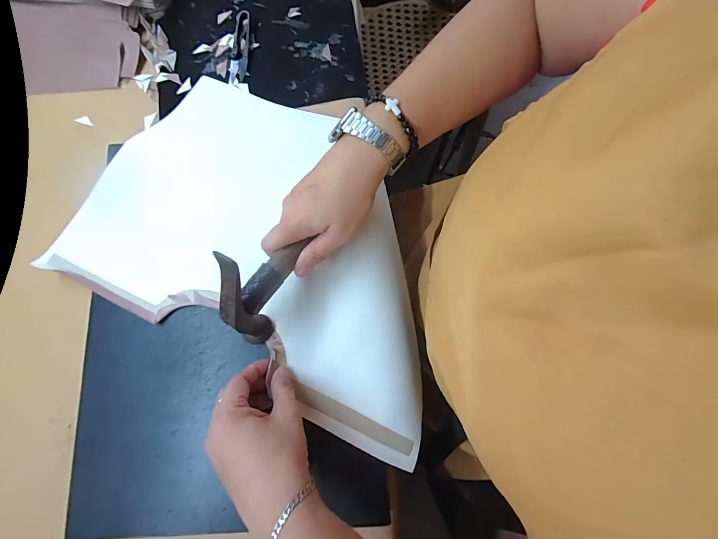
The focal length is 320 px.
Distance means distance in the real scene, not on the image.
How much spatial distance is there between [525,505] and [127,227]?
0.432m

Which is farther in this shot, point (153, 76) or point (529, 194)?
point (153, 76)

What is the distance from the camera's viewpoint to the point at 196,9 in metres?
0.444

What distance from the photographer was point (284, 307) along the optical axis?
33.5 cm

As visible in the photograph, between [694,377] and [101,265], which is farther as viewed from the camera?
[101,265]

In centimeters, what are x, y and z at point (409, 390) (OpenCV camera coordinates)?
(5.1, 12.3, 32.9)

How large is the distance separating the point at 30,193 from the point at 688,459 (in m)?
0.634

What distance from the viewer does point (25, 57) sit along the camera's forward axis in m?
0.420

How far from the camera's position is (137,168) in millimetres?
369

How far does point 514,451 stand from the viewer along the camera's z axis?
18.4 centimetres

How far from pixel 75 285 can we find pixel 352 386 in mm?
318

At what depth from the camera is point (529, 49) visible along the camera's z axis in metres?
0.270

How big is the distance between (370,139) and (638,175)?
19.0cm

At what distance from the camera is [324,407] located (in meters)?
0.312

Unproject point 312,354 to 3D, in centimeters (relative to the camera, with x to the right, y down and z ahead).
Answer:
(-4.7, 8.6, 32.6)

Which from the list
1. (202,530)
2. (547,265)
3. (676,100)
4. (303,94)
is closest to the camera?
(676,100)

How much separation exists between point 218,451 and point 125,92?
1.480ft

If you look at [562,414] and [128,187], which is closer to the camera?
[562,414]

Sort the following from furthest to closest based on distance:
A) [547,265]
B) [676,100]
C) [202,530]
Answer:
[202,530] → [547,265] → [676,100]

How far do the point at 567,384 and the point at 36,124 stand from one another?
0.620 meters

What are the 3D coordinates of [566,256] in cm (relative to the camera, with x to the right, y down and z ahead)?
(9.5, -0.6, 14.8)

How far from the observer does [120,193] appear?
0.363 metres

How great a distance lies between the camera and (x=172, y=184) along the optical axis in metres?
0.374
